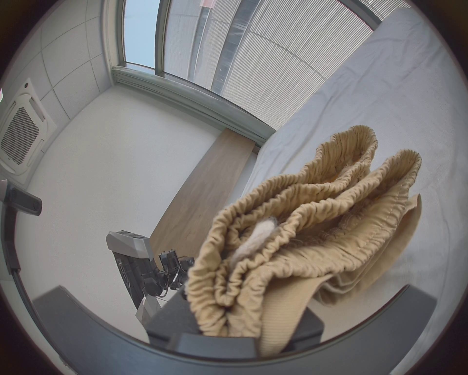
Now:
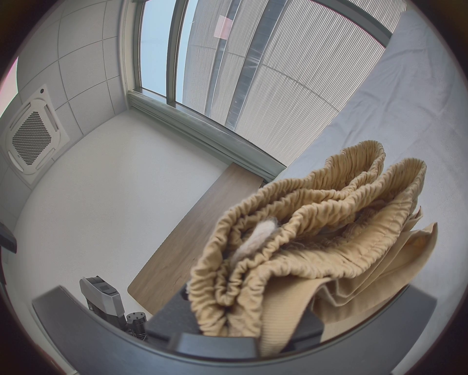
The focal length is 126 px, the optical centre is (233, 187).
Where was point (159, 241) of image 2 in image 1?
[165, 204]
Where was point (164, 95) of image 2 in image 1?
[151, 67]
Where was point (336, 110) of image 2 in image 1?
[324, 79]
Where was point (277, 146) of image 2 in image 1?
[268, 111]
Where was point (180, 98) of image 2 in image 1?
[168, 68]
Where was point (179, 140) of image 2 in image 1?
[170, 109]
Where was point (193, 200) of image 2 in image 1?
[193, 164]
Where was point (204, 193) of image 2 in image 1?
[202, 157]
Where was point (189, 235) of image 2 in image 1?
[192, 195]
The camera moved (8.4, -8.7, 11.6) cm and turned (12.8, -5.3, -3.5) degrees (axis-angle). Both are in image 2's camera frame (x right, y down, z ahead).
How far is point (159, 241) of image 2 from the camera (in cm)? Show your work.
Match in image 1: (165, 204)
Lens distortion: too large to triangulate
Depth ≈ 83.2 cm
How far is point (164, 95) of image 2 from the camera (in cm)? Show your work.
Match in image 1: (151, 67)
Lens distortion: too large to triangulate
Depth ≈ 140.2 cm
